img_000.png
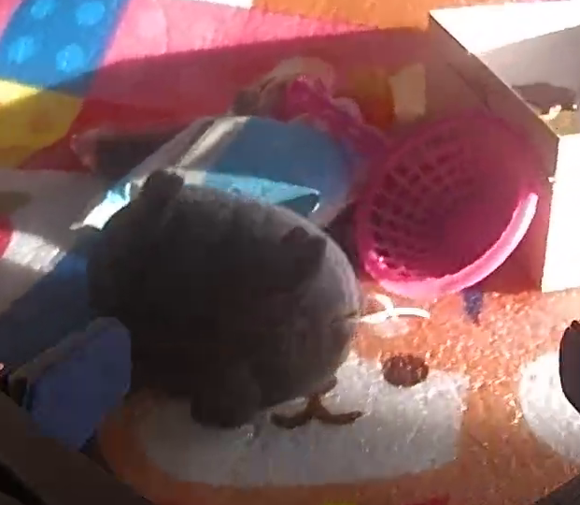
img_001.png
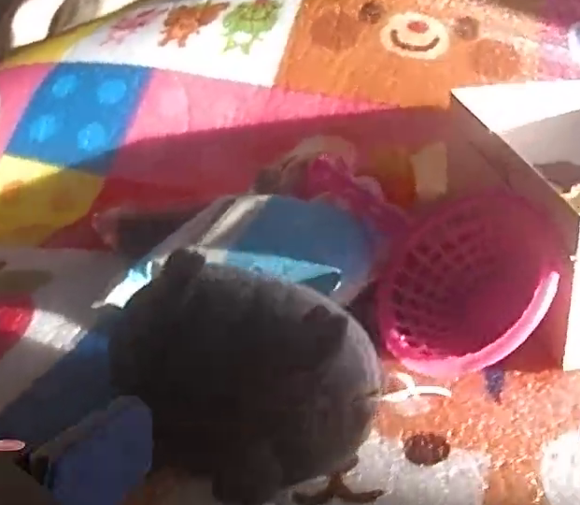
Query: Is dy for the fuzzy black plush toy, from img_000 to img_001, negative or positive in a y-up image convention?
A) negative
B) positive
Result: A) negative
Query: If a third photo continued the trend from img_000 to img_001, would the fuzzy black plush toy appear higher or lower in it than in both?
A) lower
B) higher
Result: A) lower
